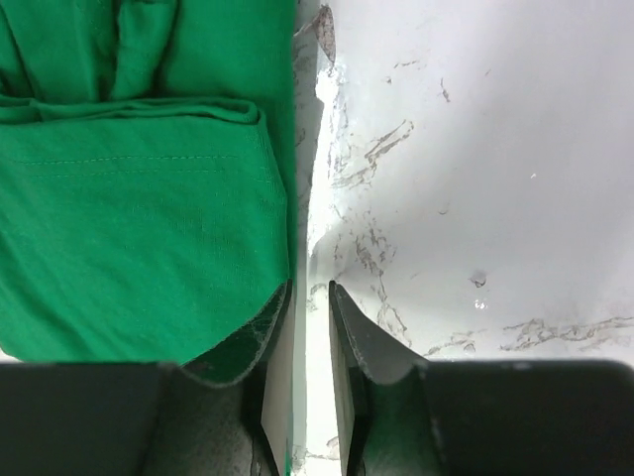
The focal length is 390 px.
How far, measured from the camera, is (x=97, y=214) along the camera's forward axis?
0.555 feet

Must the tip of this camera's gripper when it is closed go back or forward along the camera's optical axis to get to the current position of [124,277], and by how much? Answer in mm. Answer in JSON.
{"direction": "forward", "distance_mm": 36}

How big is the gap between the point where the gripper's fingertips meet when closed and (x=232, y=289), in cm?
3.8

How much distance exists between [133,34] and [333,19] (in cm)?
6.7

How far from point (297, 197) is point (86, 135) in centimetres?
8.6

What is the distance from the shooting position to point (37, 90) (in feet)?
0.507

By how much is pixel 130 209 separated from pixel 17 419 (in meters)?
0.144

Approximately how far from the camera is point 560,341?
0.132 meters

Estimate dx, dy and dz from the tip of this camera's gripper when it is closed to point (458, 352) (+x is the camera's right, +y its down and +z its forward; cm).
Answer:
(5.7, 2.3, 0.0)

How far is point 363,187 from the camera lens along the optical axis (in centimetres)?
13.5

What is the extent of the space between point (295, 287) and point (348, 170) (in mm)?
55

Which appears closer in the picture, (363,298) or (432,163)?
(432,163)

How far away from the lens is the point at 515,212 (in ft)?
0.392

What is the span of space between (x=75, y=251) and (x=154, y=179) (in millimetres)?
71

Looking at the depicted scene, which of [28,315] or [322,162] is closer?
[322,162]

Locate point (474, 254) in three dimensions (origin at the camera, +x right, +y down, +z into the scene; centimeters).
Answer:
(5.4, 0.5, 13.0)

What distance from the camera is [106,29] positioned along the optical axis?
130 millimetres

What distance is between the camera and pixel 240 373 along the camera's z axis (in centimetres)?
7.0

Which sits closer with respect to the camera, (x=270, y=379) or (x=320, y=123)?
(x=270, y=379)

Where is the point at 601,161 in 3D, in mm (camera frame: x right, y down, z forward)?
(79, -21, 105)

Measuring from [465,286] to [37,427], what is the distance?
5.11 inches

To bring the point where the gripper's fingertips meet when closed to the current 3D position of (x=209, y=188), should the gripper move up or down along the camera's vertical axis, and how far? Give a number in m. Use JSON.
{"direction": "up", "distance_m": 0.040}

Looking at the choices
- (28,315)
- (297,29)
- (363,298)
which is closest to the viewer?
(297,29)

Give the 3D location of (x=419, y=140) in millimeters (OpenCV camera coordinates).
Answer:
(33, -31, 121)

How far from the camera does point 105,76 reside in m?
0.139

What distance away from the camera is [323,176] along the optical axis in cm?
13.9

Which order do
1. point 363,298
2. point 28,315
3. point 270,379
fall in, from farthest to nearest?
point 28,315
point 363,298
point 270,379
